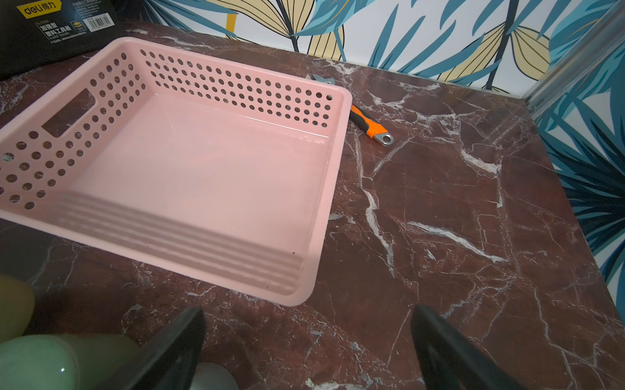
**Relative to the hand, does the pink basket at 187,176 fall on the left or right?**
left

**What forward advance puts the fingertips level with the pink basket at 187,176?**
218 mm

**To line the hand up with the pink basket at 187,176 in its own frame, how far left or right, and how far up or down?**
168 mm left and 31 mm down

